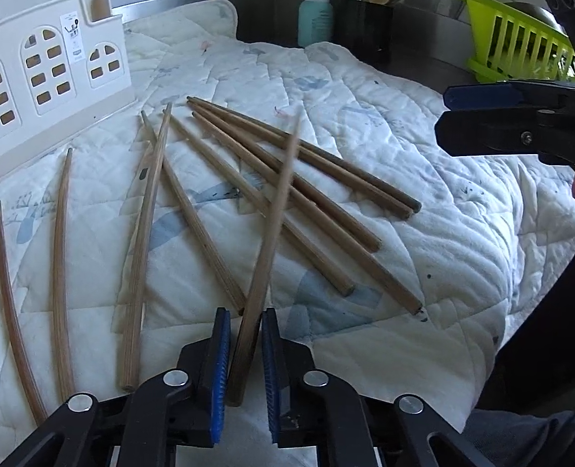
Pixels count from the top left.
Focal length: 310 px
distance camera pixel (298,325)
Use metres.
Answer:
0.129 m.
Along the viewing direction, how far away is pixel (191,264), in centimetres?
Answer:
14.7 cm.
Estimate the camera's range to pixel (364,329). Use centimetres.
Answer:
12.9 cm.
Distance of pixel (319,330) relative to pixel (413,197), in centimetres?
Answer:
11.5 cm.
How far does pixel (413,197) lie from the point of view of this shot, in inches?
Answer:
7.6 in.
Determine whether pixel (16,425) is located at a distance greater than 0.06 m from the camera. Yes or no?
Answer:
Yes.
